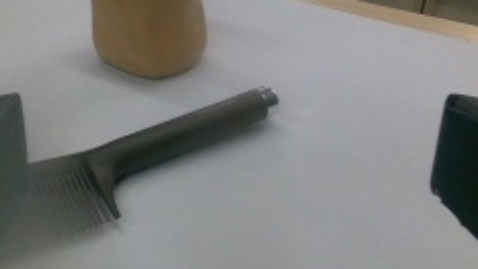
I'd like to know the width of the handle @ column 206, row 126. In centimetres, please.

roughly 1.7 centimetres

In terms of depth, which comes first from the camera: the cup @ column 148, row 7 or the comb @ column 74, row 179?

the comb

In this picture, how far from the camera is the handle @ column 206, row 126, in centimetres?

roughly 23.9 centimetres

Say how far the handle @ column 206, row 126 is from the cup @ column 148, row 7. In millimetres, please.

roughly 91 millimetres

